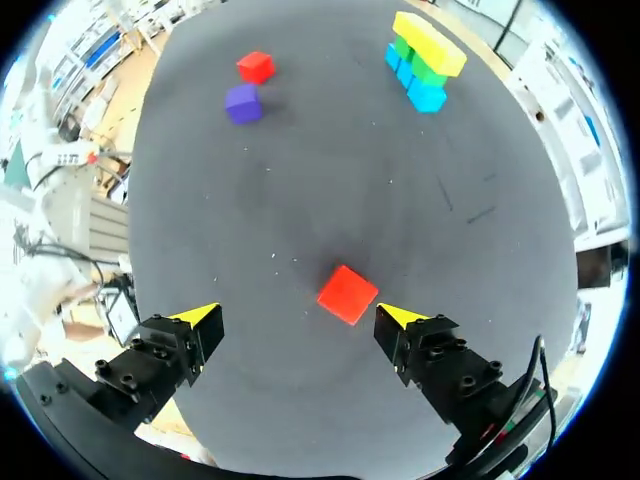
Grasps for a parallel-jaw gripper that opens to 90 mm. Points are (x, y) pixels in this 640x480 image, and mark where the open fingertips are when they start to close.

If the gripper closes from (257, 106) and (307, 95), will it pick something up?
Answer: No

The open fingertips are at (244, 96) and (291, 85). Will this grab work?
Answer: No

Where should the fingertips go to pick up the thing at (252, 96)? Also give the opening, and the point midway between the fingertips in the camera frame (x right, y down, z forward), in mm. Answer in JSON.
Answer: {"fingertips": [[224, 115], [271, 101]], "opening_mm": 54, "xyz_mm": [-62, -132, 190]}

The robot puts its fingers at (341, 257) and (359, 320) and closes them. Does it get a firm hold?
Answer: Yes

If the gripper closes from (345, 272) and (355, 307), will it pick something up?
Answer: No

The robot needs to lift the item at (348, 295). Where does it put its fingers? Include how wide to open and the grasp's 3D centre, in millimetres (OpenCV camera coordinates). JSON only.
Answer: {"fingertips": [[316, 271], [371, 311]], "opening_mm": 53, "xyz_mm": [28, 44, 153]}

